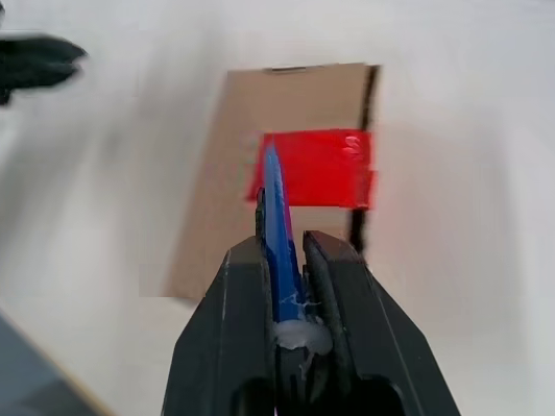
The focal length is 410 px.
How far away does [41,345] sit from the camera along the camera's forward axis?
299 mm

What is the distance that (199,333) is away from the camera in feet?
0.205

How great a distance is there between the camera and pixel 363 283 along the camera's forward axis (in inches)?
2.82

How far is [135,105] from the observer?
38.0cm

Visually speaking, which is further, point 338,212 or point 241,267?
point 338,212

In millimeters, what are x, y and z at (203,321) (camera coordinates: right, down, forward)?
(-12, 18, 64)

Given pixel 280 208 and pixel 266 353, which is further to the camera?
pixel 280 208

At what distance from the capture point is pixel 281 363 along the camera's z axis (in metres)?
0.062

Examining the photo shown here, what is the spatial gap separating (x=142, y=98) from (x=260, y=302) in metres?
0.358

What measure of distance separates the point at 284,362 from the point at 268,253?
0.072ft

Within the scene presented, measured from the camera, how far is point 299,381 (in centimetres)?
6.0

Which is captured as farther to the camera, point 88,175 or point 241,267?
point 88,175

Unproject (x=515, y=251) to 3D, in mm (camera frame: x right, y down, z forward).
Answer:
(132, 24, 231)

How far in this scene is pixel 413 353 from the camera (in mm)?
61

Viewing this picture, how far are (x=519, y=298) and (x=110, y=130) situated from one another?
13.51 inches

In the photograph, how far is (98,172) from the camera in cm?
35.8

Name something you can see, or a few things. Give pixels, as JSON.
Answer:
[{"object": "red tape", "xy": [314, 168]}]

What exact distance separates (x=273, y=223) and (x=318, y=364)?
30 millimetres
